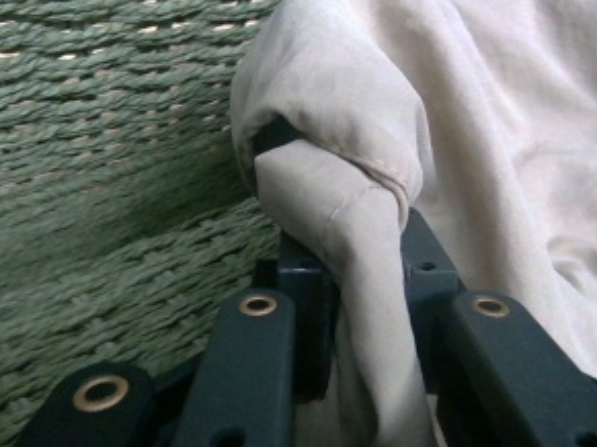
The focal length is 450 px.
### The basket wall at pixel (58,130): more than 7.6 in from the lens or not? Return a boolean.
False

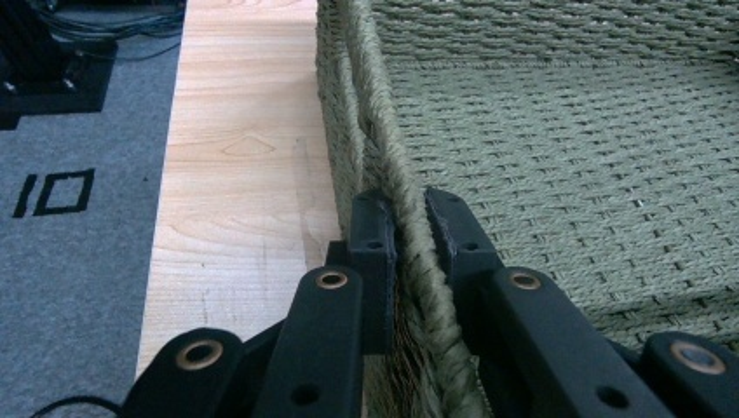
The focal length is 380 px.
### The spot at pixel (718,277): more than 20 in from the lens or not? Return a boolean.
False

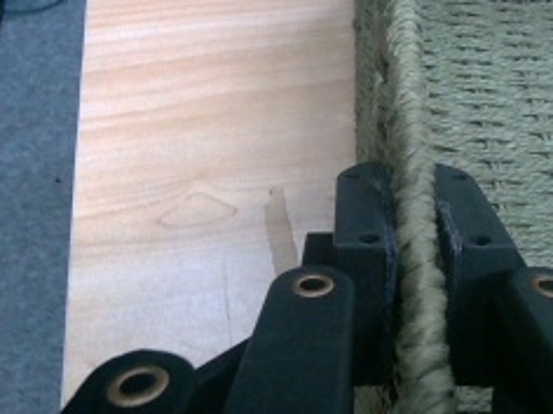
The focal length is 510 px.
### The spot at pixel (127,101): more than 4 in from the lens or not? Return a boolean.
True

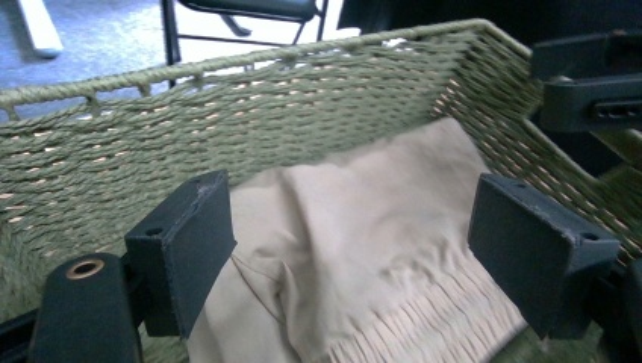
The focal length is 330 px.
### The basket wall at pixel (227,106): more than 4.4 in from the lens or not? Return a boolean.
True

